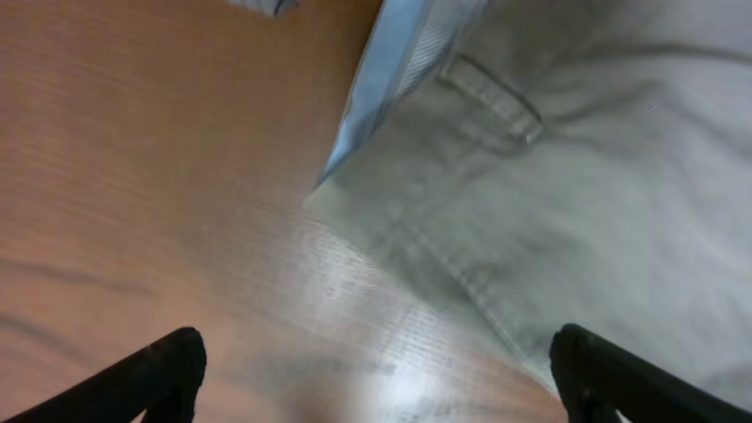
<question>I need the approach-axis distance from the fingertips to the grey trousers seen at (542, 193). Measure in centimeters.</question>
<answer>9.7 cm</answer>
<question>Looking at this frame, should the TCP go left to align with the grey trousers seen at (542, 193)? (yes/no)</question>
<answer>no</answer>
